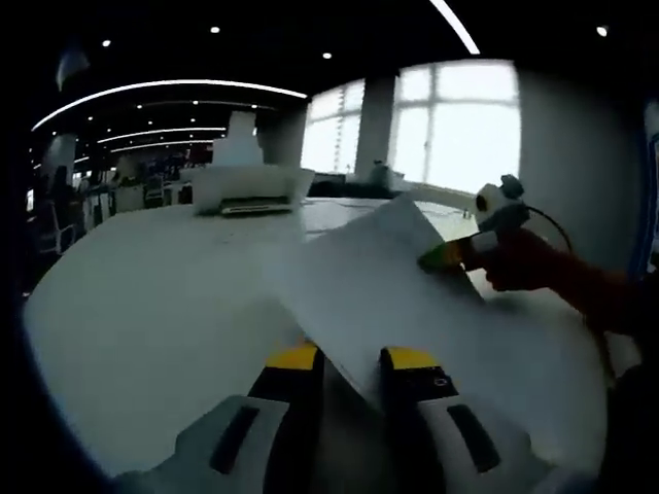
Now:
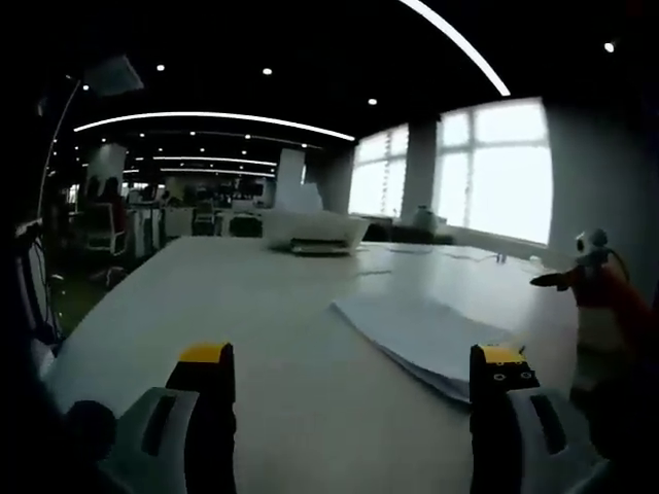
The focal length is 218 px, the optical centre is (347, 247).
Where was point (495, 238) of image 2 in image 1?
[457, 194]
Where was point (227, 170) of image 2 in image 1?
[177, 141]
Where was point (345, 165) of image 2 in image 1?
[297, 123]
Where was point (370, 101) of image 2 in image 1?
[324, 55]
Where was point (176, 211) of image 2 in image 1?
[126, 191]
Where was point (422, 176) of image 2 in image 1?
[378, 131]
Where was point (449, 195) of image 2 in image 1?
[406, 149]
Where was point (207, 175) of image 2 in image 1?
[158, 149]
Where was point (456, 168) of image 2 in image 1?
[415, 123]
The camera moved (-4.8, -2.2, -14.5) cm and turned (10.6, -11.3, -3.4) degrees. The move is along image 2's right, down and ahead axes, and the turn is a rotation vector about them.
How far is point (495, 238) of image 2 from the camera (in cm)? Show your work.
In image 1: (457, 194)
Lens distortion: too large to triangulate
Depth by eye ≈ 215.0 cm
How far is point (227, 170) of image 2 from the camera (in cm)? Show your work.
In image 1: (177, 141)
Lens distortion: too large to triangulate
Depth by eye ≈ 564.1 cm
